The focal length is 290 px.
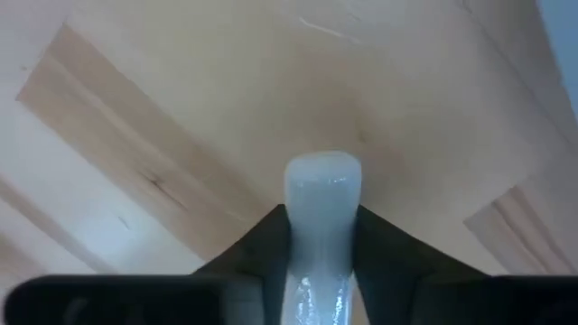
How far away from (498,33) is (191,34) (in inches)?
3.98

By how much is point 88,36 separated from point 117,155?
0.147 feet

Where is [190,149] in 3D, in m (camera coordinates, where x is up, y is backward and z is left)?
(0.006, -0.115, 0.039)

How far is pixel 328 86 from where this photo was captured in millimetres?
102

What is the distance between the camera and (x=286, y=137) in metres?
0.110

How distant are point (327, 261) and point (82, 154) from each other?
106 mm

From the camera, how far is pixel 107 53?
10.5 centimetres

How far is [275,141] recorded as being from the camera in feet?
0.362

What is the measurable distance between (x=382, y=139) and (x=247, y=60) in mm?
56

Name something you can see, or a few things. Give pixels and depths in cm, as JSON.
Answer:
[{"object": "cream block", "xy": [322, 185], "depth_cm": 9.0}]

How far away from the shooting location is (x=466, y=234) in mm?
116

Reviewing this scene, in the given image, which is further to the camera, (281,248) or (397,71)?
(397,71)

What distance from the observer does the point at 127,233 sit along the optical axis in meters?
0.130

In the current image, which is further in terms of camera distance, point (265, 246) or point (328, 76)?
point (328, 76)

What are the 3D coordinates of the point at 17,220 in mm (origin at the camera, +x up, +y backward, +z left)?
(-26, -133, 125)

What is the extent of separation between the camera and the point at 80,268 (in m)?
0.139

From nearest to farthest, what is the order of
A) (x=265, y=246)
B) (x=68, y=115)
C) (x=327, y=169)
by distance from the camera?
(x=265, y=246), (x=327, y=169), (x=68, y=115)

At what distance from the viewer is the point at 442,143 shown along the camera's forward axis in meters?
0.105
